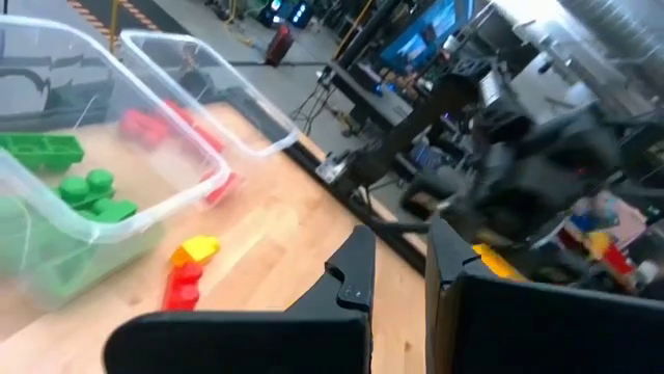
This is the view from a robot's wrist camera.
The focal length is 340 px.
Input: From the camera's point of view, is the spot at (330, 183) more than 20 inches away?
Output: yes
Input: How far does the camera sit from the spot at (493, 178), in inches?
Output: Roughly 14.1 inches from the viewpoint.
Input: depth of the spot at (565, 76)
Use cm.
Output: It's roughly 438.6 centimetres from the lens.
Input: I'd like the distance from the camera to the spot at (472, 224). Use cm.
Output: Somewhere near 33.2 centimetres.
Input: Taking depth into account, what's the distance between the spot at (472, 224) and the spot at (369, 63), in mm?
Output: Around 1182 millimetres, point to point.
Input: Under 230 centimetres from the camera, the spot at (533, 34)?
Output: no
